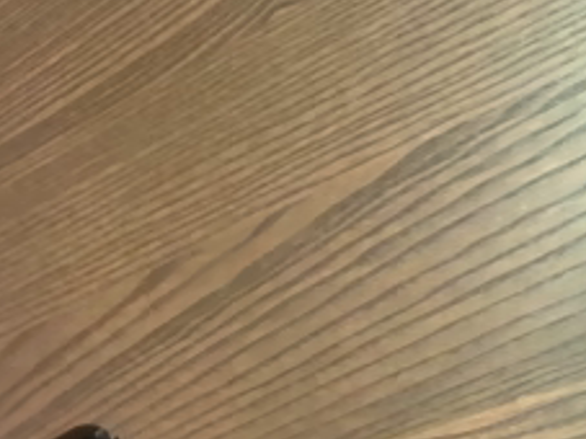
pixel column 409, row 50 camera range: 0.36 metres
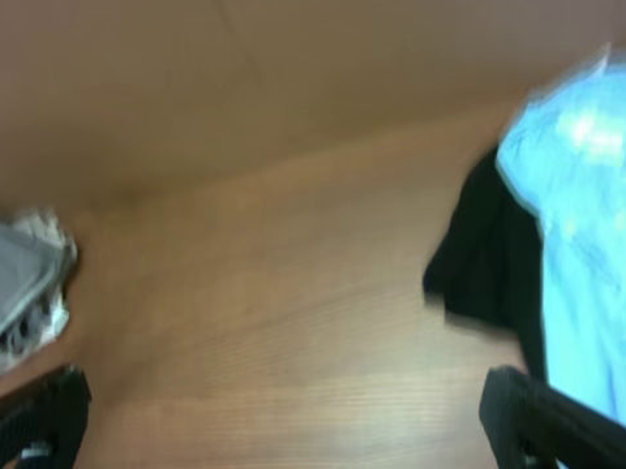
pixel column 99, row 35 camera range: 0.47 metres
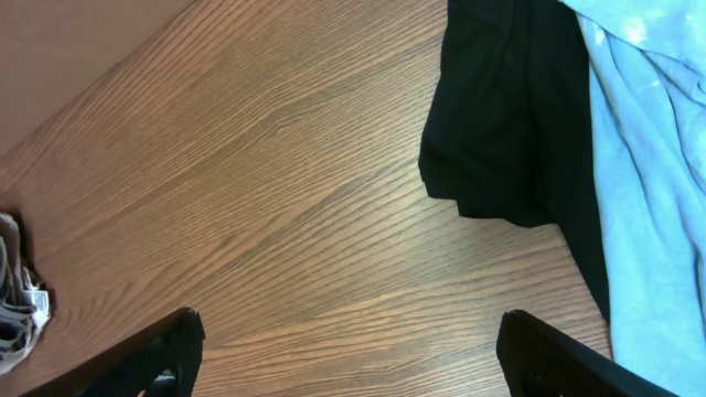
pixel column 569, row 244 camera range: 0.29 metres
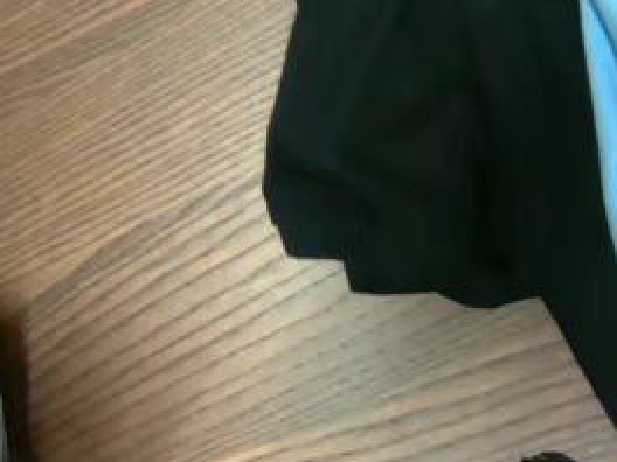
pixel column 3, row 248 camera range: 0.37 metres
